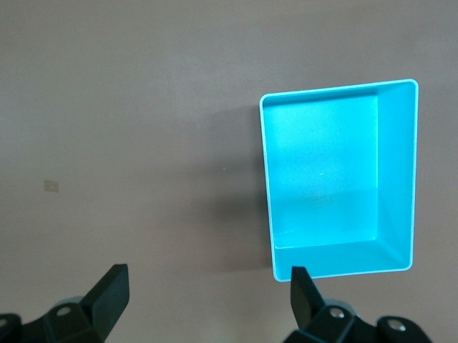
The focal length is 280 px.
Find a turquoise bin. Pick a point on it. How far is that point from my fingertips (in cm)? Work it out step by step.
Where the fingertips would meet: pixel (212, 273), depth ~ 16.4 cm
Turquoise bin: pixel (339, 144), depth ~ 53.1 cm
Ahead = object depth - fingertip depth = 53.1 - 16.4 = 36.7 cm
Right of the fingertips ~ 22.0 cm
Down from the fingertips ~ -11.4 cm
Straight-line distance = sqrt(ahead**2 + right**2 + down**2) = sqrt(36.7**2 + 22.0**2 + (-11.4)**2) = 44.3 cm
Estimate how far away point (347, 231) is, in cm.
56.7
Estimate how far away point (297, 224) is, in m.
0.566
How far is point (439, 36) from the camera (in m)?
0.490
